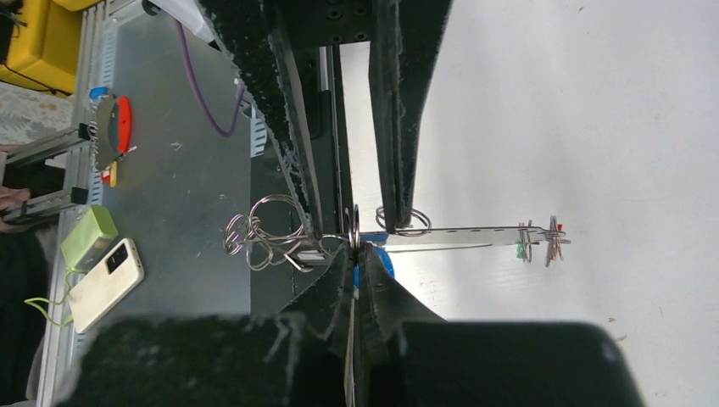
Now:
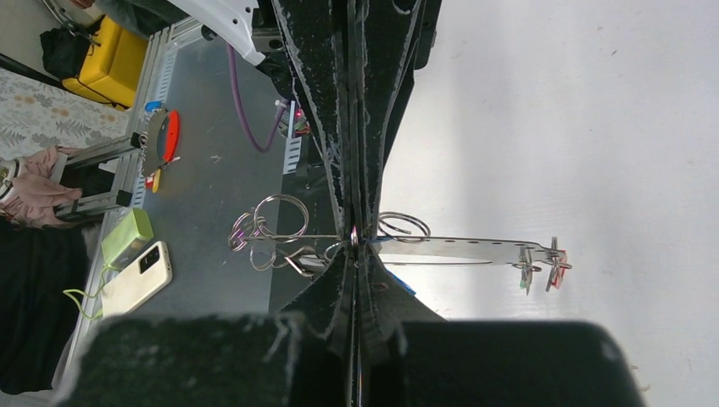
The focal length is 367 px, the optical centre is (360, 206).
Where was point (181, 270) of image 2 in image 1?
[152, 267]
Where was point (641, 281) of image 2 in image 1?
[616, 237]
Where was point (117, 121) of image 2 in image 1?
[60, 110]
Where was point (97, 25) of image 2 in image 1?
[18, 1]
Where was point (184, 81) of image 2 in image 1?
[130, 63]
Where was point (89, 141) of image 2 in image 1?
[30, 133]
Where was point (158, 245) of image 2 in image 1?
[124, 242]
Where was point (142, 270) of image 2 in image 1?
[110, 270]
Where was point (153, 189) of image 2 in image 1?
[110, 183]
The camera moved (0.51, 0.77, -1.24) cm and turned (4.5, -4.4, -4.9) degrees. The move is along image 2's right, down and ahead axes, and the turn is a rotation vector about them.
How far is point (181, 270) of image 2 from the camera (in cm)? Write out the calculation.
In image 1: (152, 267)
Lens distortion: small
Corrected for the turn = (152, 267) rotated by (-4.5, 4.4, 4.9) degrees = (180, 278)
Parallax in y = 278 - 270 = 8 px, too small to triangulate
Estimated depth: about 58.6 cm
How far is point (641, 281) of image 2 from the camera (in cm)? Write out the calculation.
In image 1: (616, 237)
Lens distortion: small
Corrected for the turn = (616, 237) rotated by (-4.5, 4.4, 4.9) degrees = (659, 294)
Parallax in x = 659 - 641 = 18 px
Pixels from centre = 659 - 360 = 299 px
Depth = (focal length * move right - pixels from centre * move ahead) / parallax = (367 * 0.51 - 299 * (-1.24)) / 18 = (187.17 - (-370.76)) / 18 = 557.93 / 18 = 31.0 cm
